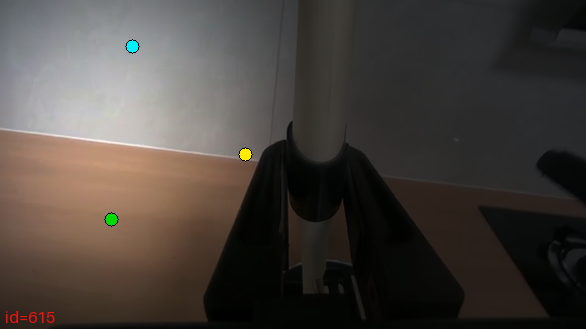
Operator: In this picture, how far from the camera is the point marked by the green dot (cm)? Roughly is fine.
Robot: 54
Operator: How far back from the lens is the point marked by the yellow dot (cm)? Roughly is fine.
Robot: 80
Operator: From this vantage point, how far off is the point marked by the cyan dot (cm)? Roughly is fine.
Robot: 64
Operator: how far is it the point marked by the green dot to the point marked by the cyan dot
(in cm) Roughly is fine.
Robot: 37
